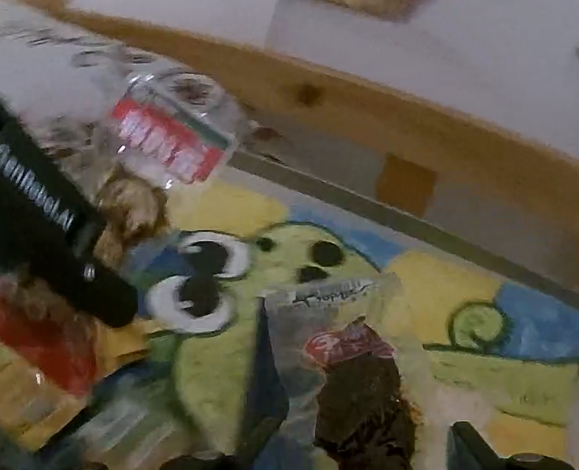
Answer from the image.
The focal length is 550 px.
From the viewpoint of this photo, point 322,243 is 36.5 cm away.
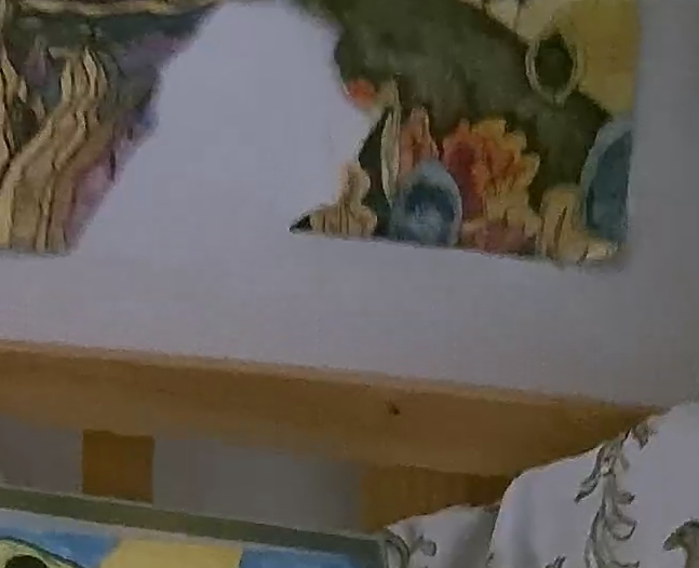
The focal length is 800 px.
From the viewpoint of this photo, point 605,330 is 56.1 cm away.
